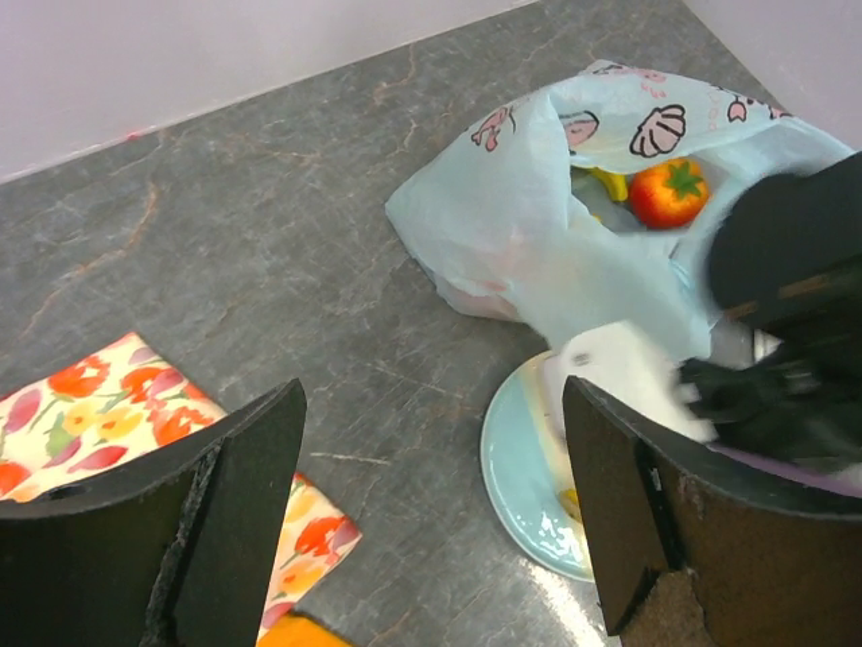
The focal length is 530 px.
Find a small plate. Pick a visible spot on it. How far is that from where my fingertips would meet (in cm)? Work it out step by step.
Where the fingertips would meet: pixel (432, 391), depth ≈ 14.9 cm
Small plate: pixel (521, 450), depth ≈ 47.1 cm
Forward = object depth - fingertip depth = 47.1 - 14.9 = 32.2 cm
Right of the fingertips ≈ 7.6 cm
Down from the fingertips ≈ 9.3 cm
Distance = √(forward² + right² + down²) = √(32.2² + 7.6² + 9.3²) = 34.4 cm
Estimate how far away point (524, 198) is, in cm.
38.6
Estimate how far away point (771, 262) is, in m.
0.17
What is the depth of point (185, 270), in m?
0.49
